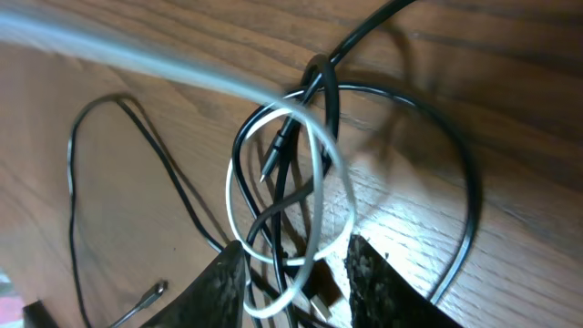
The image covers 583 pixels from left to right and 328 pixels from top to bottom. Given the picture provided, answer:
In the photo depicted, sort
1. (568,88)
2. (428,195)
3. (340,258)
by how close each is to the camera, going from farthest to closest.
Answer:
1. (340,258)
2. (428,195)
3. (568,88)

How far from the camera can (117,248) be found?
0.28 metres

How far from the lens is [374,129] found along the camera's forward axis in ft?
0.42

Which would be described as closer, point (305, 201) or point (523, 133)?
point (523, 133)

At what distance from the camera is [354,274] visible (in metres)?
0.08

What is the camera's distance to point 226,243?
19.3 centimetres

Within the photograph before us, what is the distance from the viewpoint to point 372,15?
0.12 meters

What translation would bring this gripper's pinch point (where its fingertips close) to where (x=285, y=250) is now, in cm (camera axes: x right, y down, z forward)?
(-0.2, 1.4, 7.1)

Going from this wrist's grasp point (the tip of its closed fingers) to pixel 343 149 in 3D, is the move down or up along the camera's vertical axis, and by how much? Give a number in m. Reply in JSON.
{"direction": "up", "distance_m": 0.041}

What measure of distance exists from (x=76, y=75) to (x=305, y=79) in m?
0.26

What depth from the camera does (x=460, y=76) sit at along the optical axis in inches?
4.23

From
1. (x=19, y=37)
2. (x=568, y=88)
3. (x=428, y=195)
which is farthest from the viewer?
(x=19, y=37)

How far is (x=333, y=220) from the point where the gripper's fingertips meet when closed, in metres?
0.06

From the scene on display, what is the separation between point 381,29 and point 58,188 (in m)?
0.39

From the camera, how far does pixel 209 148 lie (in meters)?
0.19

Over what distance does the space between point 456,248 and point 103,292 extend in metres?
0.35

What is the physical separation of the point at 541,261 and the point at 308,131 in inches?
3.87

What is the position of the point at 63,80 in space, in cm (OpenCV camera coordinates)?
(-22.8, -8.3, 29.5)

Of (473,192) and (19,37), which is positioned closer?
(473,192)

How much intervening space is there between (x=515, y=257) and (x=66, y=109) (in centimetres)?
37.6

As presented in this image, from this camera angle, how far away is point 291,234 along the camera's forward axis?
16.2cm

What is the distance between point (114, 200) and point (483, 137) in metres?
0.29

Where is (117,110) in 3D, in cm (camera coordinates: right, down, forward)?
(-14.2, -4.3, 24.4)

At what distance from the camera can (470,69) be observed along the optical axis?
10.5 centimetres

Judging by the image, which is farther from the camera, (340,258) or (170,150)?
(170,150)

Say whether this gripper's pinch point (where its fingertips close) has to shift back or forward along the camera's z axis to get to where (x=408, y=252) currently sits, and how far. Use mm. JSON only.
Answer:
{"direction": "forward", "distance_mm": 33}

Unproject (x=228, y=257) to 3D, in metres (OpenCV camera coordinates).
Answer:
(-0.016, 0.026, 0.079)
